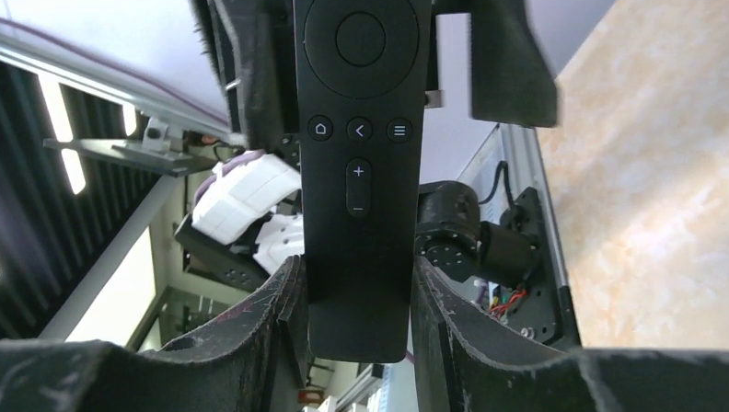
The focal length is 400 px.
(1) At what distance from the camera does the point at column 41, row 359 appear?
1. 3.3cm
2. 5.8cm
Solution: 1
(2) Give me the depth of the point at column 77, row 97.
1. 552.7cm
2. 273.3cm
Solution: 2
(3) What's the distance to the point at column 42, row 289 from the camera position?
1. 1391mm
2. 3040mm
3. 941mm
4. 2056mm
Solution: 2
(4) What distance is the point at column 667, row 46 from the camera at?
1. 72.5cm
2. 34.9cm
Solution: 2
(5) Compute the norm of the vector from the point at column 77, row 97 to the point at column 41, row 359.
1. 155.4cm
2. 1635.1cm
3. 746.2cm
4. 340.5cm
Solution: 4
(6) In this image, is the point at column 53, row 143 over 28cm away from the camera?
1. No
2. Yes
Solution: 2
